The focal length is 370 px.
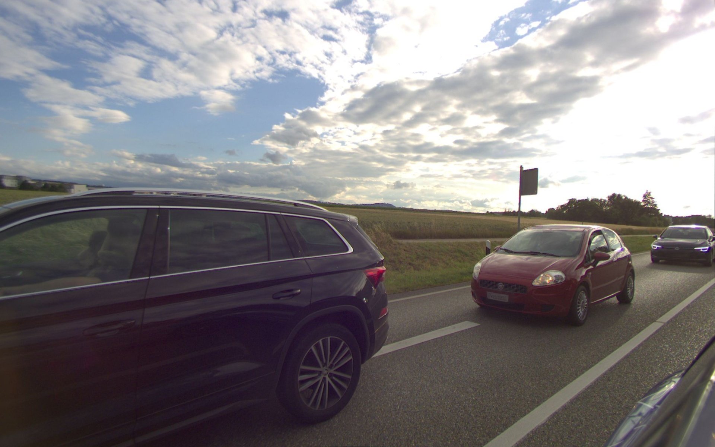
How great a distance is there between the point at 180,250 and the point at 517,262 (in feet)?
16.5

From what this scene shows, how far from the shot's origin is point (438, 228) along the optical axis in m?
22.5

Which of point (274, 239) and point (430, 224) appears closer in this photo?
point (274, 239)

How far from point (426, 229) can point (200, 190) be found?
20.0 meters

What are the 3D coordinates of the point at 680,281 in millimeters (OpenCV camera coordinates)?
(8353, 1533, 9415)

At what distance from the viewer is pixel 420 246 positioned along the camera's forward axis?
1527 centimetres

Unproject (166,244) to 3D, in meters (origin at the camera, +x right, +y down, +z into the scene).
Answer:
(-1.12, 0.15, 2.21)

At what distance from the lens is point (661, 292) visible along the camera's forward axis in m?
8.03

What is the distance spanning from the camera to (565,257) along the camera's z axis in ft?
18.4

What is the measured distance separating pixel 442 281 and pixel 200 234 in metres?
7.61

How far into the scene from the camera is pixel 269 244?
268 centimetres

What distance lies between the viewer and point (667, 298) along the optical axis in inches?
290

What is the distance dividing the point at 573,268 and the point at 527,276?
26.8 inches

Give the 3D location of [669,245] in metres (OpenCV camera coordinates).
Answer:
(12.02, 0.95, 14.02)

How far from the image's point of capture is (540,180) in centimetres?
1457

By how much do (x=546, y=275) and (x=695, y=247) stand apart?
1235 centimetres

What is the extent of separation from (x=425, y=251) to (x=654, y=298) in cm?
797

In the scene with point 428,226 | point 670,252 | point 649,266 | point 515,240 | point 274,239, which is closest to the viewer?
point 274,239

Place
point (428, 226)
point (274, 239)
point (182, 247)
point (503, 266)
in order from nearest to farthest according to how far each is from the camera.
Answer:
point (182, 247)
point (274, 239)
point (503, 266)
point (428, 226)

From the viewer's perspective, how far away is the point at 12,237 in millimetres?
1744

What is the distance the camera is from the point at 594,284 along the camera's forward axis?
564 cm

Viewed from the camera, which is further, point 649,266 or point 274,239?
point 649,266

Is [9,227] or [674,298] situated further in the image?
[674,298]
